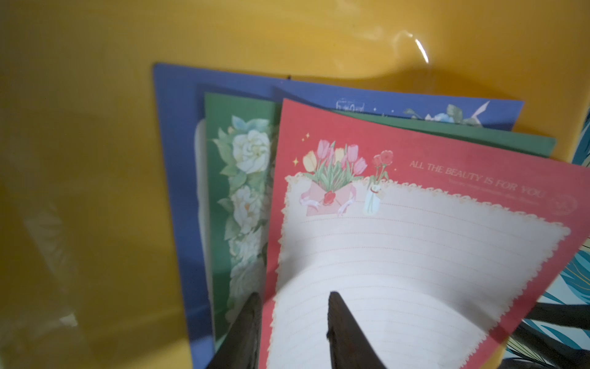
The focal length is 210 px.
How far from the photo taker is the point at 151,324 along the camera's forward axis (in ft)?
0.259

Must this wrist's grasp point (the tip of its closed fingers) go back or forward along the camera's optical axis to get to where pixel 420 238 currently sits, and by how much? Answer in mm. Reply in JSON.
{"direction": "forward", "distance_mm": 20}

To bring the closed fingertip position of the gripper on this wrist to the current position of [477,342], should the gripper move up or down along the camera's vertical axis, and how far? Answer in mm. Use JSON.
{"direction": "down", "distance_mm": 51}

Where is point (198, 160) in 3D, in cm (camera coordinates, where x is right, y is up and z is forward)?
(-3.4, 0.7, 7.2)

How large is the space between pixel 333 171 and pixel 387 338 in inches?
4.51

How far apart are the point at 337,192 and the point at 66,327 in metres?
0.106

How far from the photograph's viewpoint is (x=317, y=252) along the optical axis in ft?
0.345

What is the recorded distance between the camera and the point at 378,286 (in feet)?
0.398

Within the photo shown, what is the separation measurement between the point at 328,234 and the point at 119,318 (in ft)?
0.288

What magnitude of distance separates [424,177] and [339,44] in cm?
7.3

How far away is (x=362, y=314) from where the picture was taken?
12.5 cm

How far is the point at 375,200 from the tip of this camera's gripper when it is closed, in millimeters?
60

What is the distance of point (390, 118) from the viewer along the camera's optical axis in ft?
0.327

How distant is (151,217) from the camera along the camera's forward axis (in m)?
0.071

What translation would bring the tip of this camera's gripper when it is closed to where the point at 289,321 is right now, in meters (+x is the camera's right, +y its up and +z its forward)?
(-0.003, -0.018, 0.013)

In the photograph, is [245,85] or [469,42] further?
[469,42]

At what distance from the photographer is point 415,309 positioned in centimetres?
13.0

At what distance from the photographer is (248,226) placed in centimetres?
8.7

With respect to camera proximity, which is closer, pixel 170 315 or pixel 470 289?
pixel 170 315

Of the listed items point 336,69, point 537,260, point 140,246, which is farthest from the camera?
point 537,260

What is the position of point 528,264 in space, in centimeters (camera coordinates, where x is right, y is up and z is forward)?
(13.2, -4.3, 11.6)

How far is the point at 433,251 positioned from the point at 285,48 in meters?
0.125

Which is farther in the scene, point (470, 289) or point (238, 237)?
point (470, 289)

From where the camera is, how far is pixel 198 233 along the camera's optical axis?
0.078m

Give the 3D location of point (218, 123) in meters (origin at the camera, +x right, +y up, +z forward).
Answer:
(-0.027, 0.020, 0.072)

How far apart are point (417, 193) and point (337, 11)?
8.8 cm

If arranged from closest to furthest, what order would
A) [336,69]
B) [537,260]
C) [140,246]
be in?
[140,246] → [336,69] → [537,260]
